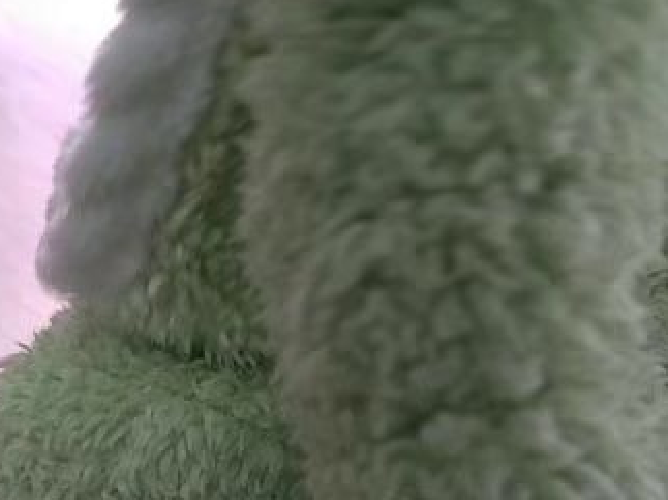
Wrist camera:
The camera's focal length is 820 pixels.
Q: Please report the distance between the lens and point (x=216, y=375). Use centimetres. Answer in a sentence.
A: Seen from the camera, point (x=216, y=375) lies at a depth of 8.8 centimetres.
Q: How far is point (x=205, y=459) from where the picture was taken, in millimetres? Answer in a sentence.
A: Looking through the camera, point (x=205, y=459) is about 85 millimetres away.
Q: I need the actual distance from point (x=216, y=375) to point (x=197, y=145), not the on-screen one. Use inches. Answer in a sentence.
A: The Euclidean distance from point (x=216, y=375) to point (x=197, y=145) measures 1.1 inches.
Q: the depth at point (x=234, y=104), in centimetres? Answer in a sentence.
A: Along the camera's viewing axis, point (x=234, y=104) is 6.7 centimetres out.
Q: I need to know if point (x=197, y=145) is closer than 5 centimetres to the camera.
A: nope
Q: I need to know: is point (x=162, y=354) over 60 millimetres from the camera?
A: yep
